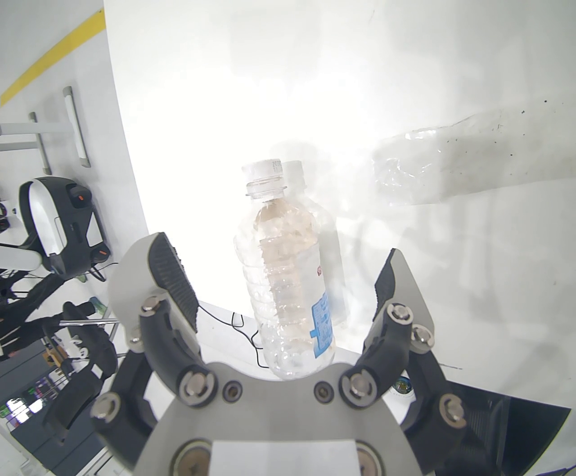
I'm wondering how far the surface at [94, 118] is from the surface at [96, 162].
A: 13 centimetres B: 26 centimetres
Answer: B
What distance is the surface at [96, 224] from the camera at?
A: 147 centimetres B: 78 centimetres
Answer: A
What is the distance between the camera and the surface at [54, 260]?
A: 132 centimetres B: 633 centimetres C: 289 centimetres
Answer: A
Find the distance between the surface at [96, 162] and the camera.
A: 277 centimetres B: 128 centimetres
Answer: B
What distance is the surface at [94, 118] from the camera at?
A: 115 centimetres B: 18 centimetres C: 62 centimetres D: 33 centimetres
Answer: A
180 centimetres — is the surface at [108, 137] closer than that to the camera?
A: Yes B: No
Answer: A
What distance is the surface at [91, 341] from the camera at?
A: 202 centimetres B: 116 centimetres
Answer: B
